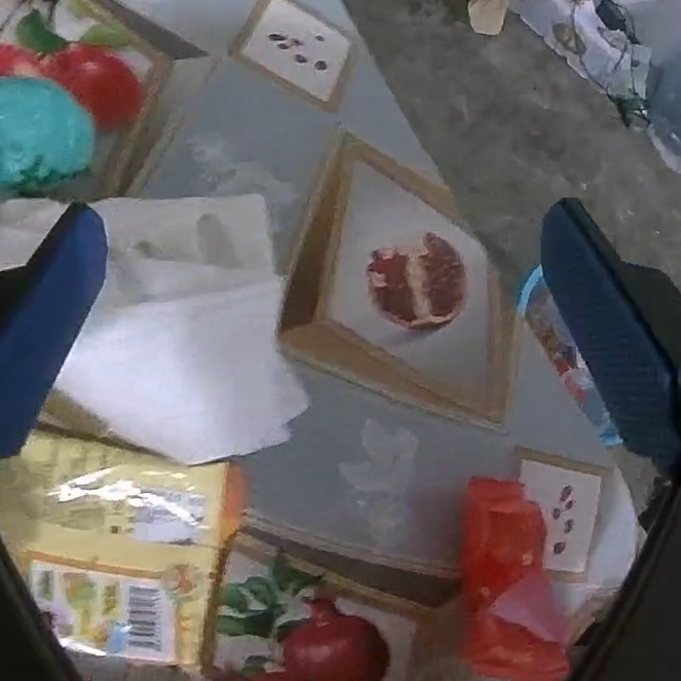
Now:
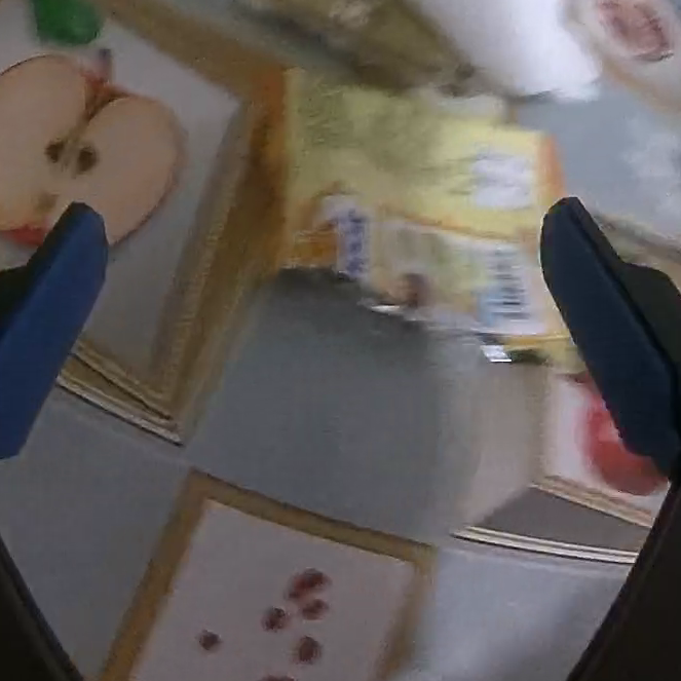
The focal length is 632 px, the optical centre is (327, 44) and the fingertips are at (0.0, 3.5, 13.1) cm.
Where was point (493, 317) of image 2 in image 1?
[122, 645]
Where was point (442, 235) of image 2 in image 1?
[88, 575]
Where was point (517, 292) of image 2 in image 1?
[150, 624]
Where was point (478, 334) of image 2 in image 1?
[103, 656]
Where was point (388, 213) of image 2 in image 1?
[35, 558]
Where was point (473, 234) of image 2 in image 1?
[120, 572]
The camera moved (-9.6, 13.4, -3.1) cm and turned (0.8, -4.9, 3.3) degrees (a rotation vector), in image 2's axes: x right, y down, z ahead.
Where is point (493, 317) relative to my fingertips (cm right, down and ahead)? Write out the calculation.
Match in image 1: (122, 645)
Lens distortion: too large to triangulate
Estimated depth ≈ 16.6 cm
Right of the camera ≈ 4.8 cm
Down from the camera ≈ 7.9 cm
From the fingertips = (right, down, depth) − fingertips = (4.8, 7.9, 16.6) − (0.0, 3.5, 13.1) = (4.8, 4.4, 3.5) cm
Would the fingertips close on that exact spot? no
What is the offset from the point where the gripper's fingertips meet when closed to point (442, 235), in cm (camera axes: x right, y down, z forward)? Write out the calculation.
Match in image 1: (88, 575)
Lens distortion: too large to triangulate
Estimated depth ≈ 18.5 cm
Right of the camera ≈ 3.5 cm
Down from the camera ≈ 5.9 cm
From the fingertips = (right, down, depth) − fingertips = (3.5, 5.9, 18.5) − (0.0, 3.5, 13.1) = (3.5, 2.4, 5.4) cm
Would the fingertips close on that exact spot? no
